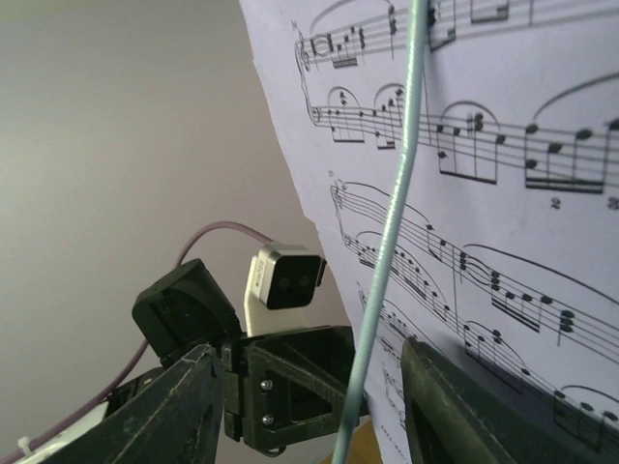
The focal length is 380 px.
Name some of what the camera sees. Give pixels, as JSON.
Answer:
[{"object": "thin light-blue retaining wire", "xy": [392, 222]}]

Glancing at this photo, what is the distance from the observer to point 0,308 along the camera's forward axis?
548mm

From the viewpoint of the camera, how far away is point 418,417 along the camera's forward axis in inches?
3.20

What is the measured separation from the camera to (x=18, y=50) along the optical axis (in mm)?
540

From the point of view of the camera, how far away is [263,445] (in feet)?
0.712

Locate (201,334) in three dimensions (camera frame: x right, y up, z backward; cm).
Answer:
(-8.7, -8.1, -30.0)

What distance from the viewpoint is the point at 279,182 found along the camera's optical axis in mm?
759

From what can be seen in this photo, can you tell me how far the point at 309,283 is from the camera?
0.276m

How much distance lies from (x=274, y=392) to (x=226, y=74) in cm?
62.1

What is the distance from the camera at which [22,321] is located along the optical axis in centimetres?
56.1

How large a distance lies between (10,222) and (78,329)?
0.619ft

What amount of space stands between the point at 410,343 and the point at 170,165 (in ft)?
2.106

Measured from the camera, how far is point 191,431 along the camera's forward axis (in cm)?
7.4

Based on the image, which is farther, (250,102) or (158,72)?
(250,102)

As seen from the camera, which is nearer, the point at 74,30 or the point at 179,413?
the point at 179,413

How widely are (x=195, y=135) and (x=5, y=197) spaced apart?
0.976 ft

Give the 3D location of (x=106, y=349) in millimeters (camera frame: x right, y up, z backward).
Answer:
(-336, -191, -618)

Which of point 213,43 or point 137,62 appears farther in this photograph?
point 213,43
